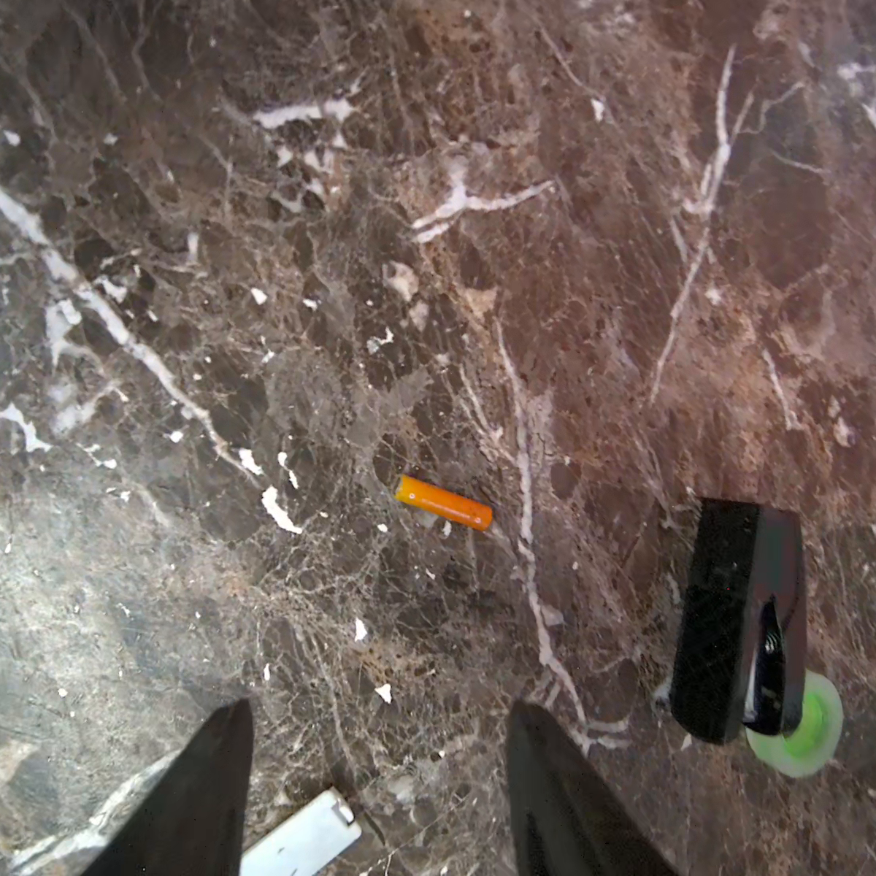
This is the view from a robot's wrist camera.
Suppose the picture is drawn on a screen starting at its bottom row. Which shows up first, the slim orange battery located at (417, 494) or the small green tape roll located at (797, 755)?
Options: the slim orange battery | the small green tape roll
the small green tape roll
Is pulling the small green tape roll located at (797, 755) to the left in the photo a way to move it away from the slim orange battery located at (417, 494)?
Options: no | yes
no
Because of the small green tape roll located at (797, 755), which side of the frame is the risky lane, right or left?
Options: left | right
right
